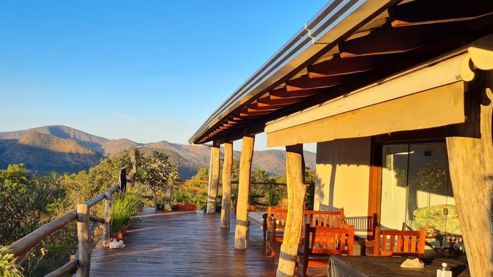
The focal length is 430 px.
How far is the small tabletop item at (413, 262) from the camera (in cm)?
388.9
